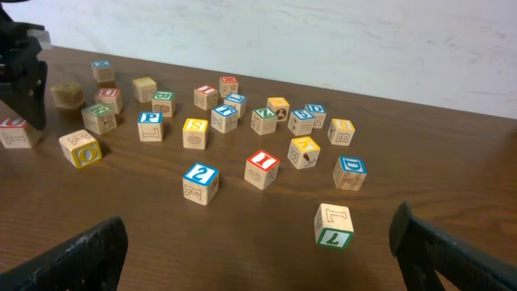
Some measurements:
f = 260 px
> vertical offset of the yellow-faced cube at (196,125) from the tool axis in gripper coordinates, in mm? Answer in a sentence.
Move 53 mm down.
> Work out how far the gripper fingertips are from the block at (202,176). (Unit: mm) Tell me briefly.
About 192 mm.
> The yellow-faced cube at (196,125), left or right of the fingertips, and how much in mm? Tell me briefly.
About 82 mm left.
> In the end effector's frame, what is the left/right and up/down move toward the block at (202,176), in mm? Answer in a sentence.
Move the gripper 58 mm left and 76 mm down.
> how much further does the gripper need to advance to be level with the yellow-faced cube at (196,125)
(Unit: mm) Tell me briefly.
Still 260 mm.
